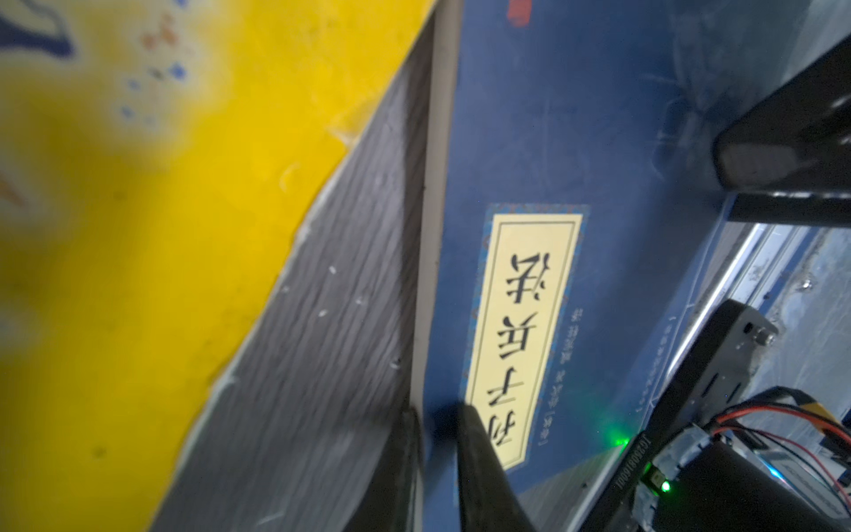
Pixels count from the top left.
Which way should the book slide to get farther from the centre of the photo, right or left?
right
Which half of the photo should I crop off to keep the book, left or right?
left
